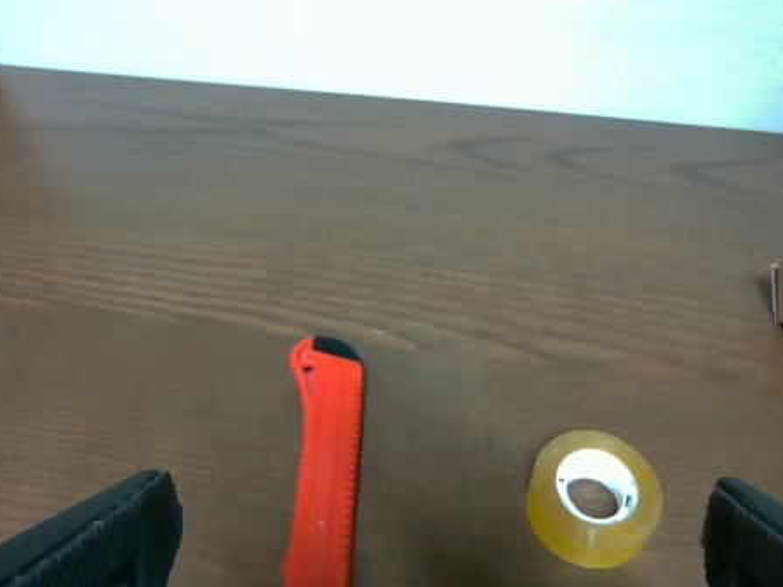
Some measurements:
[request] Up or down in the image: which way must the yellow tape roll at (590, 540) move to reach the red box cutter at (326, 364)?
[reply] up
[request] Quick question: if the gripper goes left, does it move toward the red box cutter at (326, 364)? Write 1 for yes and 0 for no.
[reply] 1
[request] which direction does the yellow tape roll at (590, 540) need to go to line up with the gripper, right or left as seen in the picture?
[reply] left
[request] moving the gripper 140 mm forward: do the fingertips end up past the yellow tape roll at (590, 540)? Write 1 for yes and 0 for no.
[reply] 1
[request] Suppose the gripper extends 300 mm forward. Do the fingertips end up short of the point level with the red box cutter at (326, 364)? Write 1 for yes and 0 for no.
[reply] 0
